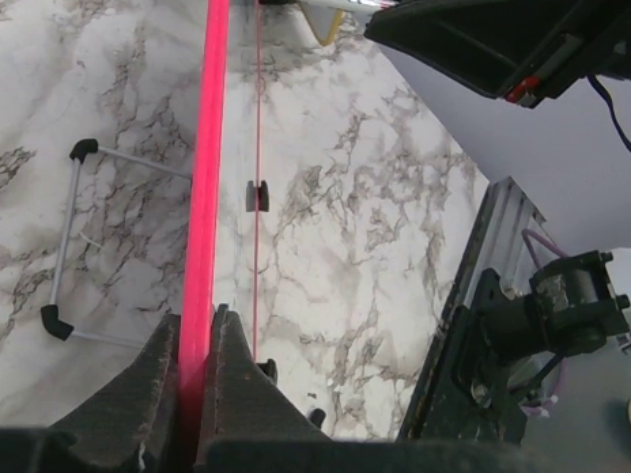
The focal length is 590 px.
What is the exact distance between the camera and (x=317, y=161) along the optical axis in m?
0.625

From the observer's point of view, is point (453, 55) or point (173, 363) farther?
point (453, 55)

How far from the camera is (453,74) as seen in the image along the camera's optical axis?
13.29 inches

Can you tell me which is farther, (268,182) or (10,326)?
(268,182)

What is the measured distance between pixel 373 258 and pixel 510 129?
1.236ft

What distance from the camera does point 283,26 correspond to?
0.698 m

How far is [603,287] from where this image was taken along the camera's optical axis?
0.592 meters

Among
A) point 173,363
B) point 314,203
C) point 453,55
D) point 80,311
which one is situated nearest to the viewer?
point 173,363

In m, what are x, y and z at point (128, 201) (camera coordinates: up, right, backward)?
(0.026, -0.142, -0.431)

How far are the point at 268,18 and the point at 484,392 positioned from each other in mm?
475

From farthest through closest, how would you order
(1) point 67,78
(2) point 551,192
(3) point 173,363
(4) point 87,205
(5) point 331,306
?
(2) point 551,192 > (5) point 331,306 > (1) point 67,78 > (4) point 87,205 > (3) point 173,363

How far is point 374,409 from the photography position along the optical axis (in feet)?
1.726

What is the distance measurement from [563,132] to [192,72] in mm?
545

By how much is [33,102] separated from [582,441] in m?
0.704

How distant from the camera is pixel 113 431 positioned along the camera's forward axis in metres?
0.075

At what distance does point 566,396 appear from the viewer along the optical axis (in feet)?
2.493

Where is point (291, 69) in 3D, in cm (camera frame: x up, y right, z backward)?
(18.7, -2.9, -66.8)

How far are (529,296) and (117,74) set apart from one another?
0.472 metres

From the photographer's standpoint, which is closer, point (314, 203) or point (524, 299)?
point (314, 203)

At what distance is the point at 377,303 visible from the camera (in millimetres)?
592

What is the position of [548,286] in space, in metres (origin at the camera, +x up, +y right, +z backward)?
(-0.050, 0.229, -0.624)

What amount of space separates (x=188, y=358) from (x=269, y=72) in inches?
22.26

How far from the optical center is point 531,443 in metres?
0.663
